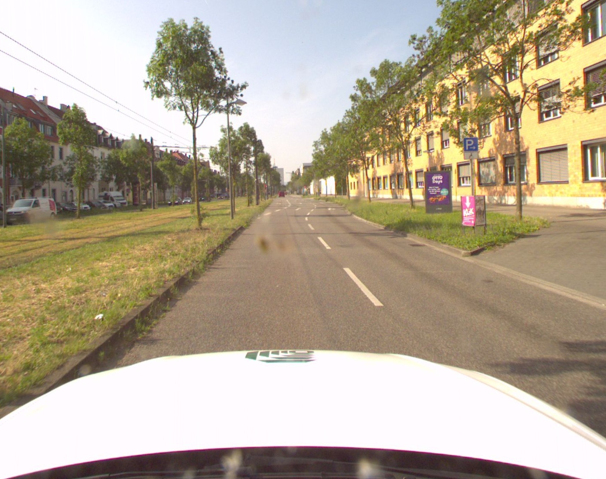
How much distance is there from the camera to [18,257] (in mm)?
11245

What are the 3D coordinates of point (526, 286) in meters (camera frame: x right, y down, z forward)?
(3.60, 0.71, 7.28)

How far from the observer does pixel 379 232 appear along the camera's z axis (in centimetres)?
1632

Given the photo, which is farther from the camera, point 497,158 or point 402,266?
point 497,158

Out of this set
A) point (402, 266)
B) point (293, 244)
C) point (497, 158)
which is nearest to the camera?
point (402, 266)

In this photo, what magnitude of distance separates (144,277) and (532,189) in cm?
2577

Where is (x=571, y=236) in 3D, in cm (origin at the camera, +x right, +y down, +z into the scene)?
(749, -16, 1253)

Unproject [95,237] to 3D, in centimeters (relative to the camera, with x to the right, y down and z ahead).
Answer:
(-820, -8, 1598)

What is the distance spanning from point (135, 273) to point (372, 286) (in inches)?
171

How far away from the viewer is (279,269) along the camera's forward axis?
28.3 ft

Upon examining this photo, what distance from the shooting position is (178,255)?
917cm

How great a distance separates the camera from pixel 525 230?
45.4 ft

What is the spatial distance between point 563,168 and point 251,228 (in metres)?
17.6

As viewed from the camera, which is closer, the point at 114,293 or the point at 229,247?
the point at 114,293

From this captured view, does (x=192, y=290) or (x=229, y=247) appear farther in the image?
(x=229, y=247)

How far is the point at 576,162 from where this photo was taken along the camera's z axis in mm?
22396

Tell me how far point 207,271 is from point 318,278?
7.48 feet

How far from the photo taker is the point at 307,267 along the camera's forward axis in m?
9.04

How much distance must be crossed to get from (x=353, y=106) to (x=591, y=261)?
22.3m

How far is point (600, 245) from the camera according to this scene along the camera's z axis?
421 inches

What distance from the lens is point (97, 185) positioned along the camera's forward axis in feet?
250

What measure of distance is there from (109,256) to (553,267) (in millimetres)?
9746

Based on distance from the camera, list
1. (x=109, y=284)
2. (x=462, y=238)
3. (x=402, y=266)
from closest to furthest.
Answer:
(x=109, y=284) → (x=402, y=266) → (x=462, y=238)
